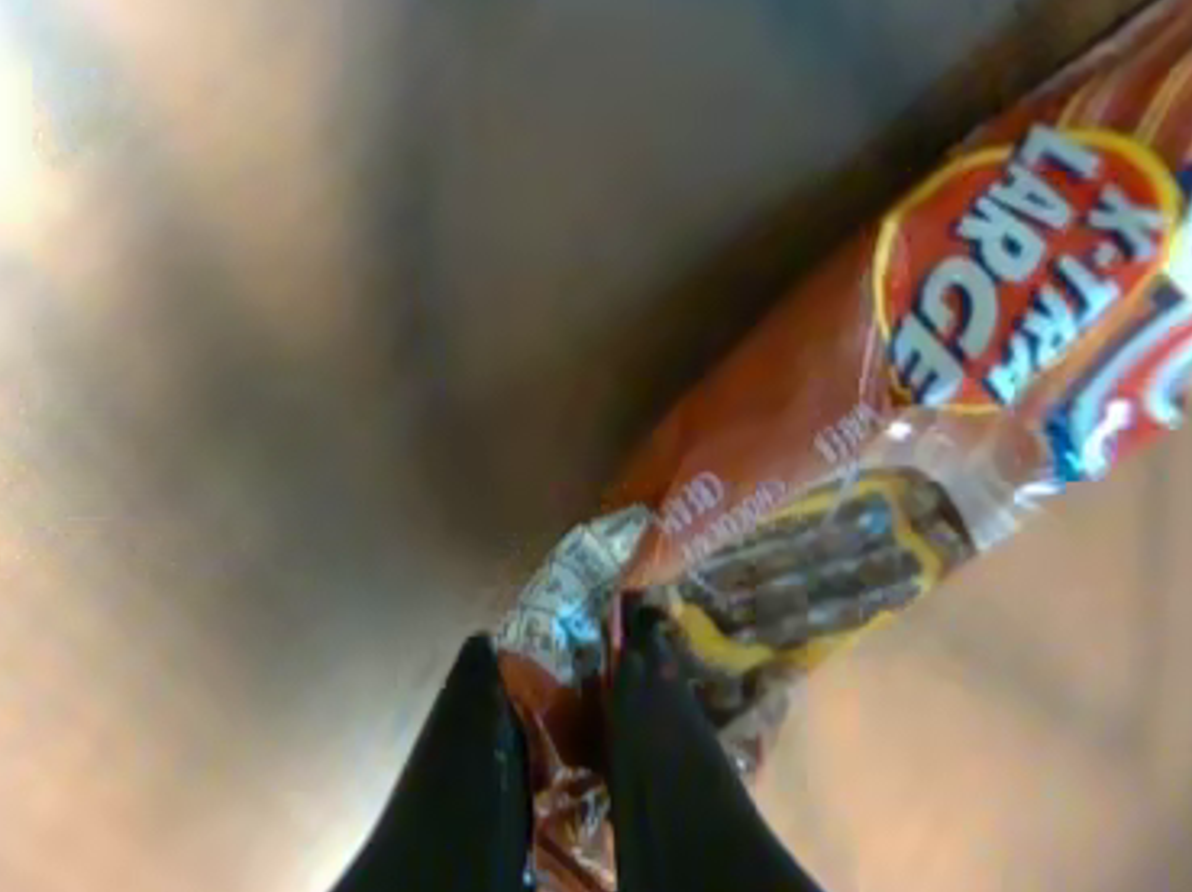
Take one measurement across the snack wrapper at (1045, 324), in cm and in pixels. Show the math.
Physical size ≈ 3.0 cm
Edge pixels: (925, 183), (1145, 441)
Apparent size = √((1145 − 925)² + (441 − 183)²) = 339 px
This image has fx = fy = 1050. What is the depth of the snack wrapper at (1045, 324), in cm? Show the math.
Distance = focal length × physical size / apparent size = 1050 × 3.0 / 339 = 9.3 cm
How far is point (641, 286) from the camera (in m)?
0.10
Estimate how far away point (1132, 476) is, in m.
0.15
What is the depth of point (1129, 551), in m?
0.16
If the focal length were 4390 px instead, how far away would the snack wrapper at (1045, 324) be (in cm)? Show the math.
Distance = focal length × physical size / apparent size = 4390 × 3.0 / 339 = 38.8 cm
